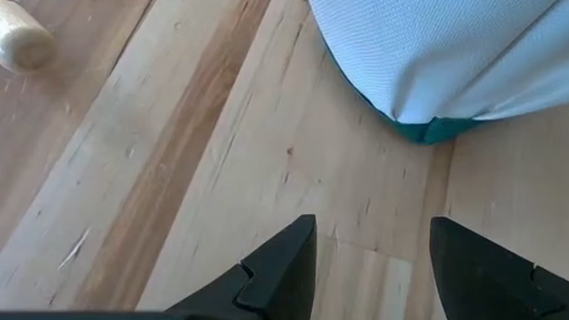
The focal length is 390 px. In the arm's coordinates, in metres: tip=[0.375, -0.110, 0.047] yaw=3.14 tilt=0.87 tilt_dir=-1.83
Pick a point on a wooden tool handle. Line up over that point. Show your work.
Wooden tool handle: pixel (2, 25)
Going straight down, the gripper lands at: (335, 269)
Error right in the picture: about -0.116 m
Error up in the picture: about 0.061 m
Picture right, in the arm's axes = (cos(yaw), sin(yaw)) = (cos(3.14), sin(3.14)) = (-1.000, 0.002)
Picture up, in the arm's axes = (-sin(yaw), cos(yaw)) = (-0.002, -1.000)
Move = error right * picture right + error up * picture up = -0.116 * (-1.000, 0.002) + 0.061 * (-0.002, -1.000) = (0.116, -0.061) m
Target = tip + move = (0.375, -0.110) + (0.116, -0.061) = (0.491, -0.171) m
Length of the move = sqrt(0.116^2 + (-0.061)^2) = 0.131 m
Lined up before moving (within 0.02 m)? 0.131 >= 0.02, so no
